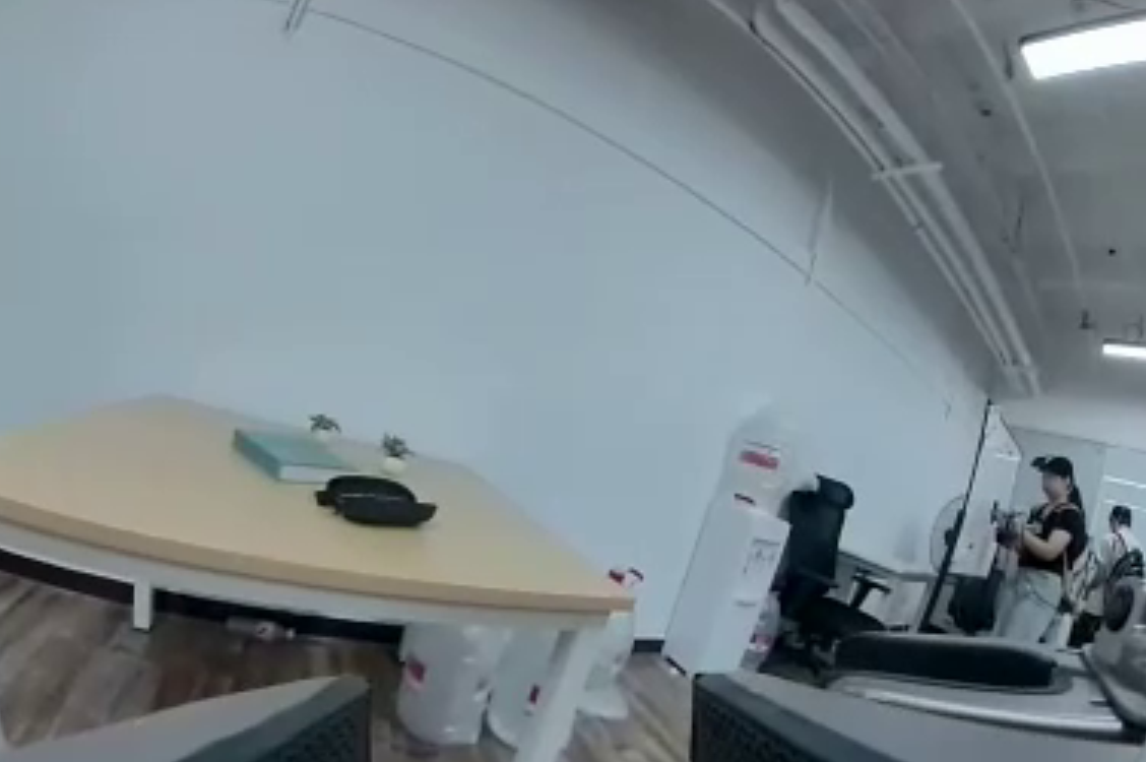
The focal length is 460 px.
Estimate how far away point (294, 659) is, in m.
1.368
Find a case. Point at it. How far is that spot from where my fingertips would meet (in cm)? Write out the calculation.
Where the fingertips would meet: at (569, 659), depth ≈ 11.0 cm
Case: at (373, 501), depth ≈ 65.7 cm
Forward = object depth − fingertip depth = 65.7 − 11.0 = 54.7 cm
Right of the fingertips ≈ -25.3 cm
Down from the fingertips ≈ 2.6 cm
Straight-line distance = √(forward² + right² + down²) = √(54.7² + (-25.3)² + 2.6²) = 60.3 cm
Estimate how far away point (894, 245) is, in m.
2.617
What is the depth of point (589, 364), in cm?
178.1
